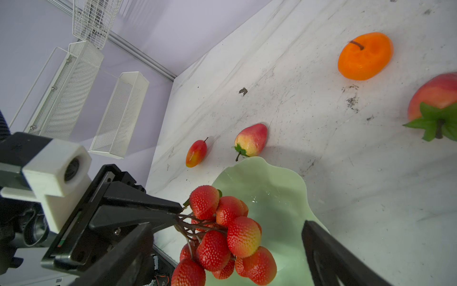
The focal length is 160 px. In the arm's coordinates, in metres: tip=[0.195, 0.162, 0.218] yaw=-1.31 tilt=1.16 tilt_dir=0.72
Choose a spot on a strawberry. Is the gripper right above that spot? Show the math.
Strawberry: pixel (189, 275)
Where the gripper would land: (329, 229)
Error right in the image ~ -0.098 m
Error up in the image ~ -0.038 m
Image right, in the arm's axes = (cos(yaw), sin(yaw)) = (cos(-1.31), sin(-1.31)) = (0.258, -0.966)
Image up, in the arm's axes = (-sin(yaw), cos(yaw)) = (0.966, 0.258)
Move = error right * image right + error up * image up = -0.098 * (0.258, -0.966) + (-0.038) * (0.966, 0.258) = (-0.062, 0.085) m
Goal = tip + move = (0.195, 0.162) + (-0.062, 0.085) = (0.133, 0.247) m
Distance to move = sqrt((-0.062)**2 + 0.085**2) = 0.105 m
Lined up (within 0.02 m)? 0.105 >= 0.02, so no
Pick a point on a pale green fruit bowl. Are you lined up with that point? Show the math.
Pale green fruit bowl: pixel (269, 187)
Where the gripper would land: (329, 229)
Error right in the image ~ -0.072 m
Error up in the image ~ 0.063 m
Image right, in the arm's axes = (cos(yaw), sin(yaw)) = (cos(-1.31), sin(-1.31)) = (0.258, -0.966)
Image up, in the arm's axes = (-sin(yaw), cos(yaw)) = (0.966, 0.258)
Move = error right * image right + error up * image up = -0.072 * (0.258, -0.966) + 0.063 * (0.966, 0.258) = (0.042, 0.086) m
Goal = tip + move = (0.195, 0.162) + (0.042, 0.086) = (0.237, 0.248) m
Distance to move = sqrt(0.042**2 + 0.086**2) = 0.096 m
Lined up (within 0.02 m)? 0.096 >= 0.02, so no
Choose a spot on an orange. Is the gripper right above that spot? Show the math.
Orange: pixel (367, 54)
Where the gripper would land: (329, 229)
Error right in the image ~ 0.115 m
Error up in the image ~ 0.200 m
Image right, in the arm's axes = (cos(yaw), sin(yaw)) = (cos(-1.31), sin(-1.31)) = (0.258, -0.966)
Image up, in the arm's axes = (-sin(yaw), cos(yaw)) = (0.966, 0.258)
Move = error right * image right + error up * image up = 0.115 * (0.258, -0.966) + 0.200 * (0.966, 0.258) = (0.223, -0.059) m
Goal = tip + move = (0.195, 0.162) + (0.223, -0.059) = (0.418, 0.103) m
Distance to move = sqrt(0.223**2 + (-0.059)**2) = 0.231 m
Lined up (within 0.02 m)? 0.231 >= 0.02, so no
